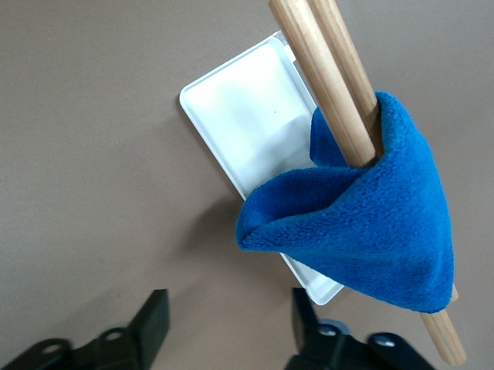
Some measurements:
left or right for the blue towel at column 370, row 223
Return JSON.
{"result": "right"}

